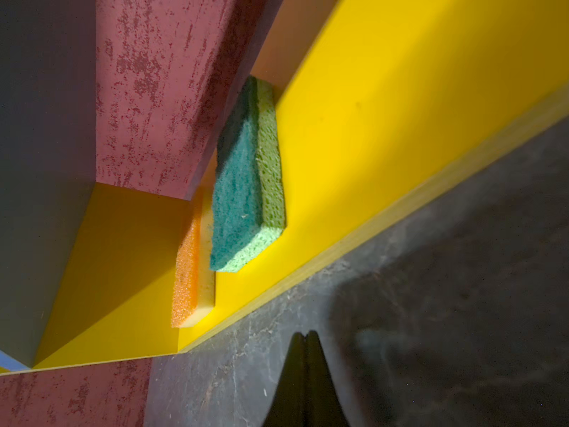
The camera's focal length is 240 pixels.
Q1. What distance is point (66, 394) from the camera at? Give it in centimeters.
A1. Around 49.3 centimeters.

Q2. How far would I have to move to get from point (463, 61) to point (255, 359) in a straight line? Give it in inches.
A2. Approximately 6.8 inches.

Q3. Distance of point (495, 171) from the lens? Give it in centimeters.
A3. I'd estimate 6.1 centimeters.

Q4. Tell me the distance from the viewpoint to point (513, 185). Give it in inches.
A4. That's 2.3 inches.

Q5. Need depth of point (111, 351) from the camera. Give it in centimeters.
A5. Maybe 26.5 centimeters.

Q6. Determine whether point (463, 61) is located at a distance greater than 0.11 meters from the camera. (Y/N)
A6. N

